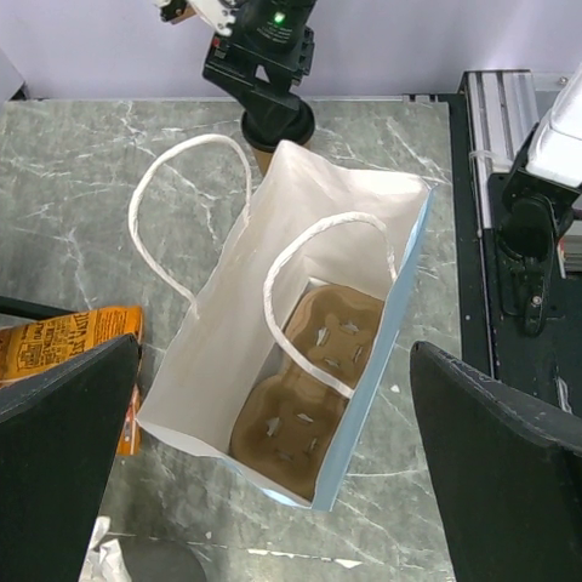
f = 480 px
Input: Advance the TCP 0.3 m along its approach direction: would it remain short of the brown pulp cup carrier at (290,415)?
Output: no
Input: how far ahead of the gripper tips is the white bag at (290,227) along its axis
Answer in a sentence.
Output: The along-axis distance from the fingertips to the white bag at (290,227) works out to 0.204 m.
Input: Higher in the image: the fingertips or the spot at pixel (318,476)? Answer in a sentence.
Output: The fingertips are higher in the image.
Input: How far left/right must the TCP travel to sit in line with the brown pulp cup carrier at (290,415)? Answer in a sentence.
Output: The horizontal offset in the image from the tool tip to the brown pulp cup carrier at (290,415) is 0.004 m right.
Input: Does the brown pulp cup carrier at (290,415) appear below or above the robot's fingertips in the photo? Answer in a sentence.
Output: The brown pulp cup carrier at (290,415) appears below the robot's fingertips in the photo.
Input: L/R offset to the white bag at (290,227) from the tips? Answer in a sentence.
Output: Laterally, the white bag at (290,227) lies away from the gripper tips by 0.003 m right.
